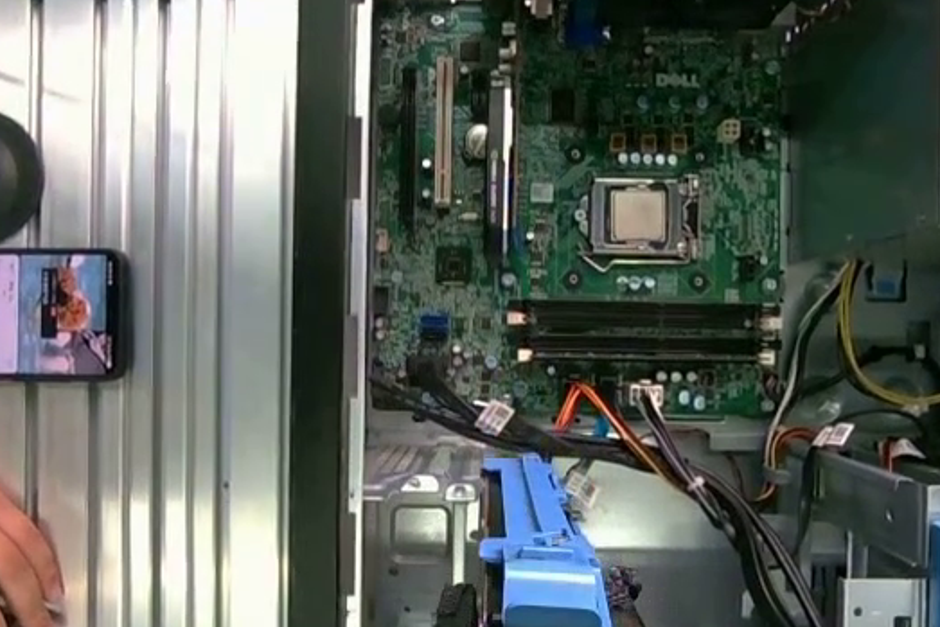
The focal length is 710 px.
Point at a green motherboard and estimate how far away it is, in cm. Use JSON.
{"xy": [640, 203], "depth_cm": 42.1}
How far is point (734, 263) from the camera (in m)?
0.426
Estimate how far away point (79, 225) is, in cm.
43.7
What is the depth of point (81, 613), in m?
0.437
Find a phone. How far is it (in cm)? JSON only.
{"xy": [4, 311], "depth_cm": 42.4}
